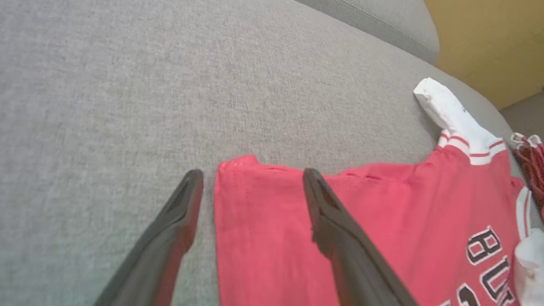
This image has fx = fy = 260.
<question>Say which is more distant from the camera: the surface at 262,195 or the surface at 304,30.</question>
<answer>the surface at 304,30</answer>
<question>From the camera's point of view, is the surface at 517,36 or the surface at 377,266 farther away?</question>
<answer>the surface at 517,36</answer>
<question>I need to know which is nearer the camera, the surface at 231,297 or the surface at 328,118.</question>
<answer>the surface at 231,297</answer>
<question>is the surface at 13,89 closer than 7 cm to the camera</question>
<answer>no</answer>
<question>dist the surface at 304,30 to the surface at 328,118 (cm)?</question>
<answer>approx. 11 cm</answer>
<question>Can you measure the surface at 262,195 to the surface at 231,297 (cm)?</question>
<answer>approx. 5 cm</answer>
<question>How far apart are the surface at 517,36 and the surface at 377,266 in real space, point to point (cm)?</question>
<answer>approx. 77 cm</answer>
